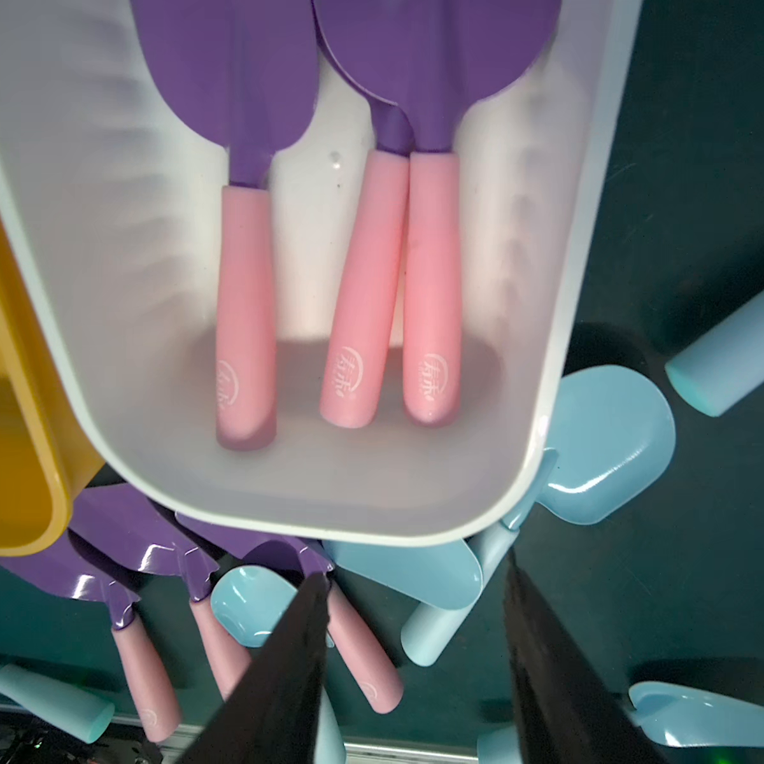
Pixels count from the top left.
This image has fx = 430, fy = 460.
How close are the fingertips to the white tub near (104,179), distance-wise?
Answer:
16.0 cm
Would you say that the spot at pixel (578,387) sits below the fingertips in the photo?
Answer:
no
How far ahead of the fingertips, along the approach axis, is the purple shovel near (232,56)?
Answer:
11.4 cm
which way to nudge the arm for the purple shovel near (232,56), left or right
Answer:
left
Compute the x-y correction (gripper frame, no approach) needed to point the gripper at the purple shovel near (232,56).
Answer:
6.3 cm left / 11.0 cm up
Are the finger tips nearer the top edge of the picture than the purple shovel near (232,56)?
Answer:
no
